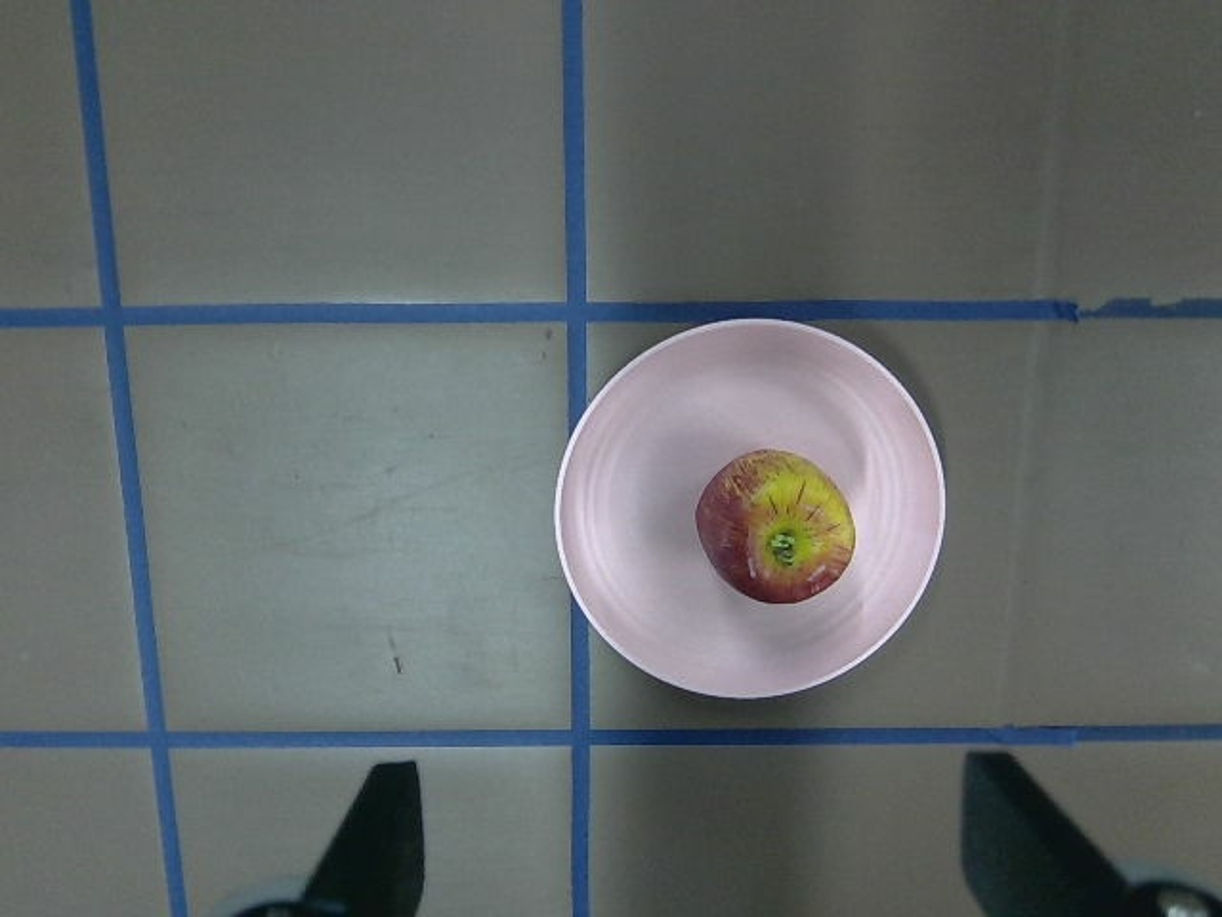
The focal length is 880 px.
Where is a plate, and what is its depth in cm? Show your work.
Pixel: (728, 390)
Edge pixels: (613, 645), (887, 371)
Size in pixels = √((887 - 613)² + (645 - 371)²) = 387 px
Physical size ≈ 19.9 cm
Distance from the camera = focal length × physical size / size in pixels = 880 × 19.9 / 387 = 45.3 cm
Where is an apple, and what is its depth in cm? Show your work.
Pixel: (774, 520)
Edge pixels: (719, 471), (831, 583)
Size in pixels = √((831 - 719)² + (583 - 471)²) = 158 px
Physical size ≈ 7.4 cm
Distance from the camera = focal length × physical size / size in pixels = 880 × 7.4 / 158 = 41.2 cm
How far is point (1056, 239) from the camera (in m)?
0.450
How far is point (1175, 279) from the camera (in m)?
0.453
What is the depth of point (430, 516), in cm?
47.9
